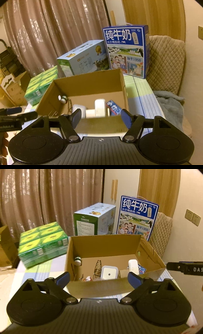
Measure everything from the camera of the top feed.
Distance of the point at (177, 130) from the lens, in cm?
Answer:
Maybe 5.3 centimetres.
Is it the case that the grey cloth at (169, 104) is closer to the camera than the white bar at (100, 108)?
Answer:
No
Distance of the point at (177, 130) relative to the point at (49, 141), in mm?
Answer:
About 95 millimetres apart.
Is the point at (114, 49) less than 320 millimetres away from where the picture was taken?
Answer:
No
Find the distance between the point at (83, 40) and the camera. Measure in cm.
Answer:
About 121.3 centimetres.
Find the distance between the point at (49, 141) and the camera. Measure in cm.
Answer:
I'd estimate 4.7 centimetres.
